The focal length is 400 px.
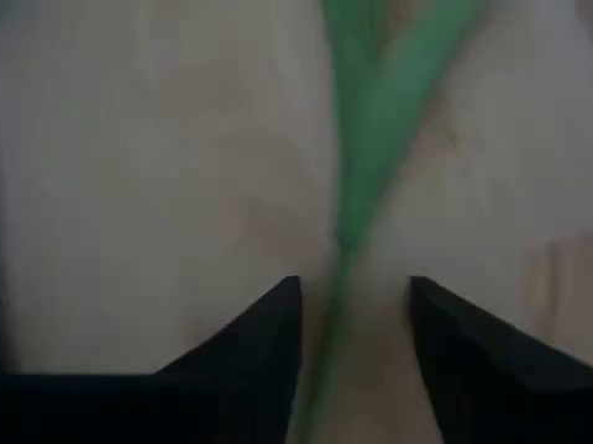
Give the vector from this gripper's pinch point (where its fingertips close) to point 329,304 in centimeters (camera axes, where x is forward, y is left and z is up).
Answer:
(-0.4, 0.9, -0.2)

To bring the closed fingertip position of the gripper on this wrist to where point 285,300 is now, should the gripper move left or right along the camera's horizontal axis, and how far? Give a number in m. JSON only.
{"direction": "left", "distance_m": 0.019}

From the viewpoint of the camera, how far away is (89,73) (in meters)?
0.130

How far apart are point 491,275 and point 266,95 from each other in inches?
3.11

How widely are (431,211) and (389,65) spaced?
0.140ft

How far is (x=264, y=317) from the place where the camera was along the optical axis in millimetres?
79

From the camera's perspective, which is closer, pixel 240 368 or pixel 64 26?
pixel 240 368

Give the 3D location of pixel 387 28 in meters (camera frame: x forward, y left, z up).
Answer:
(0.114, -0.026, 0.055)

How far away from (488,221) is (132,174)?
0.098 m

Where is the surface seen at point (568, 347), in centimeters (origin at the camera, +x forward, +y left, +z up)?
(9.2, -6.6, -3.0)

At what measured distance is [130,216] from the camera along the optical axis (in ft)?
0.375

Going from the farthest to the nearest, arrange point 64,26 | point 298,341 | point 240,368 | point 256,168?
point 64,26, point 256,168, point 298,341, point 240,368

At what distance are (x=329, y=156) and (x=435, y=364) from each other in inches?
2.32

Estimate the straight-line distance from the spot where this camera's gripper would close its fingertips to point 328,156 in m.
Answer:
0.038

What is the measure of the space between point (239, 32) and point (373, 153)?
57 millimetres

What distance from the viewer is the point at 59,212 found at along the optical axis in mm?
118

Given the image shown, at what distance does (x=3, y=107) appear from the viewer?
0.133m

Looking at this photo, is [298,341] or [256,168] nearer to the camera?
[298,341]

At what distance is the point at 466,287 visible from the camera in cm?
9.9

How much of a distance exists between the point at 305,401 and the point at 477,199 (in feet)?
0.224

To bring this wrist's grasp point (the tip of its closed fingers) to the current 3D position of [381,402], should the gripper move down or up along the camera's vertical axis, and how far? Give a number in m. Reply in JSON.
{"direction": "down", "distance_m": 0.026}

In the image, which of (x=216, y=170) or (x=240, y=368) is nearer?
(x=240, y=368)

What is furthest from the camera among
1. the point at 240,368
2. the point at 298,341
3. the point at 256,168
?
the point at 256,168

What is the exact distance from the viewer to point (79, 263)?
114mm

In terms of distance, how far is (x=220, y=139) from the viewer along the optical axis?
115 mm

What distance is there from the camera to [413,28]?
113 millimetres

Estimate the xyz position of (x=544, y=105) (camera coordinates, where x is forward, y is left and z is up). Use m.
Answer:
(0.104, -0.067, 0.031)
